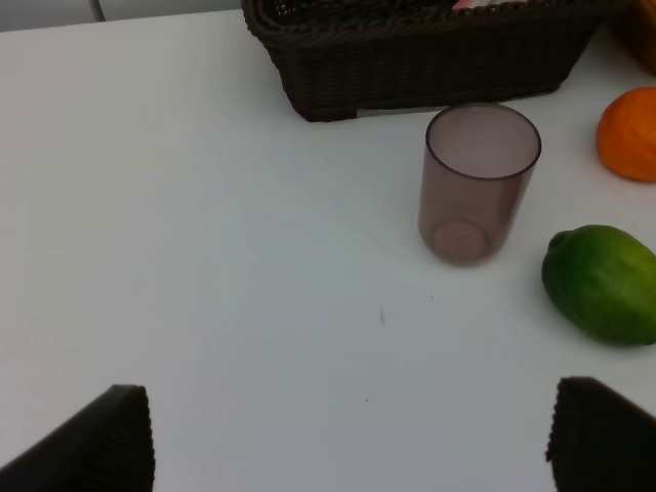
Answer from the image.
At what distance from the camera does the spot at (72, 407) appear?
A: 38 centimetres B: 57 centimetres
A
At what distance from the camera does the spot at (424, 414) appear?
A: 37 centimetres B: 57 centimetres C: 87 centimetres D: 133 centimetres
A
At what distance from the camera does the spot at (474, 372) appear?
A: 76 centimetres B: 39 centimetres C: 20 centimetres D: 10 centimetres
B
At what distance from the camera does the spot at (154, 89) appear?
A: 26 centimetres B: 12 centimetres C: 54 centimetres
C
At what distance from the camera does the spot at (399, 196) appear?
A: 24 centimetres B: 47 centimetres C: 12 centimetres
B
